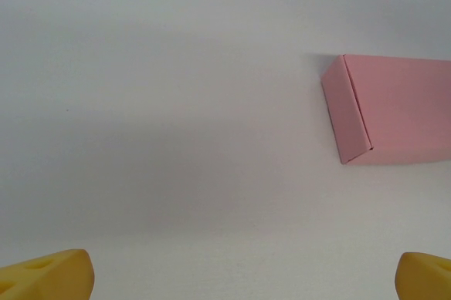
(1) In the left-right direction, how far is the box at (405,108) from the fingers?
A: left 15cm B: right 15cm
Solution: B: right 15cm
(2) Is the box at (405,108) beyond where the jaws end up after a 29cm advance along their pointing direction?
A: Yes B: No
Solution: B: No
